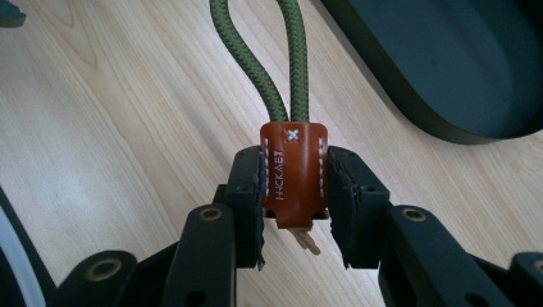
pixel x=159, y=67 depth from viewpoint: 21.8cm
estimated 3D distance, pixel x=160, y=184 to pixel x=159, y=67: 9.2cm
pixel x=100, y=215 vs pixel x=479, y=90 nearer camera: pixel x=100, y=215
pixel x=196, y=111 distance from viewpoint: 21.5cm
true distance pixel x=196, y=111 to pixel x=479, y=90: 23.3cm
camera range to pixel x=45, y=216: 19.8cm
